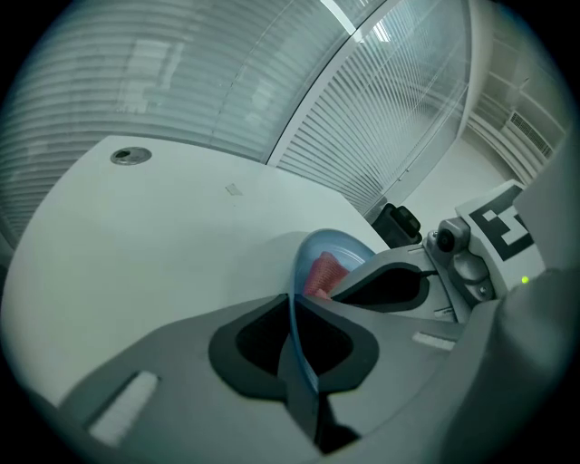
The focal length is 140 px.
lens-to-pixel (275, 185) distance: 28.7 cm.
camera depth of pixel (247, 255): 13.6 cm.
range pixel (247, 255) to pixel (327, 186): 54.3 cm.
more distant of pixel (327, 186) / pixel (193, 199): Pixel (327, 186).
